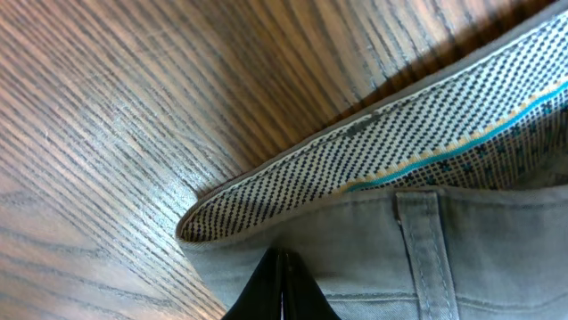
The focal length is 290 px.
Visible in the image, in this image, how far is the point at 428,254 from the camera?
95 millimetres

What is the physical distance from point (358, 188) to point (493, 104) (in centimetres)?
4.5

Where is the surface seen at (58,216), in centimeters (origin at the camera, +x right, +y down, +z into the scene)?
(-7.8, 1.9, 9.9)

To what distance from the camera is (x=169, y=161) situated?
92 millimetres

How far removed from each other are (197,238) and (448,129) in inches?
3.48

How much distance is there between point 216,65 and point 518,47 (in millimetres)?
81

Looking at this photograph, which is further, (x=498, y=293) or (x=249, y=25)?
(x=498, y=293)

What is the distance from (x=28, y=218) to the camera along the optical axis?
0.099m

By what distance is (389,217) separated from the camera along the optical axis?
0.092m

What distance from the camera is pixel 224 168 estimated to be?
93 mm

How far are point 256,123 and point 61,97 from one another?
57mm

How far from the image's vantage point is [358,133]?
8.6 centimetres

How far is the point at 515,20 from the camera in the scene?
0.252 ft

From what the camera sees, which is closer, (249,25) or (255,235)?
(249,25)

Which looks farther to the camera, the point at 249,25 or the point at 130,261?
the point at 130,261

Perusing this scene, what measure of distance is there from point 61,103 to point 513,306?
16.0 centimetres

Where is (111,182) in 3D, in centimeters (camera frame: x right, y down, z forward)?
(-5.6, 0.7, 9.4)

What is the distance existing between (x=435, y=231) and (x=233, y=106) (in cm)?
7.5

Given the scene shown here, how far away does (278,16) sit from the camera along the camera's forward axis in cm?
7.6

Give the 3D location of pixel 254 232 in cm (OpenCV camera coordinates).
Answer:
(-1.0, 2.5, 9.9)

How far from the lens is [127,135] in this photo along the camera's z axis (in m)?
0.088
